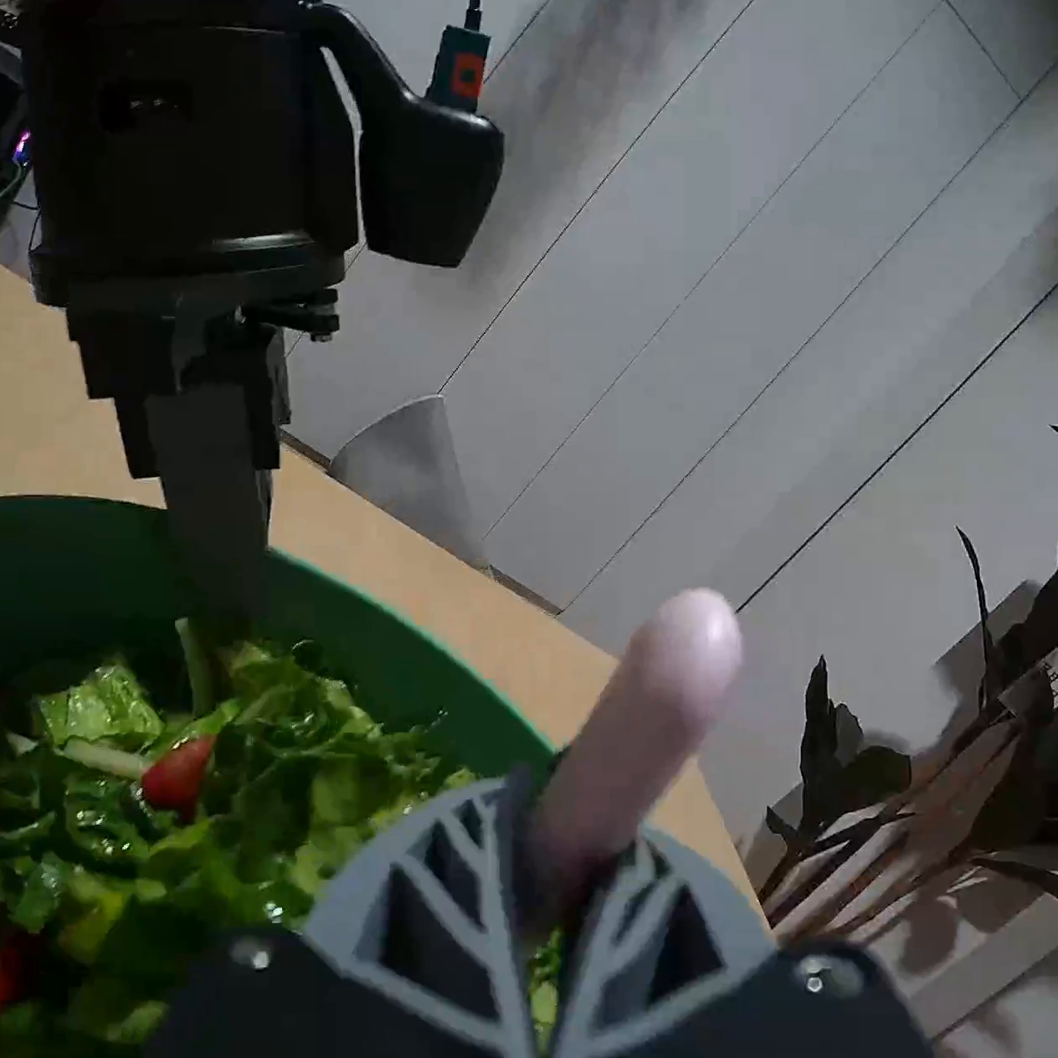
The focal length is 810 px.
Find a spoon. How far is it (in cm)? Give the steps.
Position in the image: (649, 726)
Edge pixels: (576, 732), (661, 797)
Span in pixels = √((661 - 576)² + (797 - 732)²) = 107 px
Physical span ≈ 1.3 cm
Depth = focal length × physical span / span in pixels = 810 × 1.3 / 107 = 9.8 cm
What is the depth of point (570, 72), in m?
2.004
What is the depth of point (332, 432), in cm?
238.1
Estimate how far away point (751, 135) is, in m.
2.137
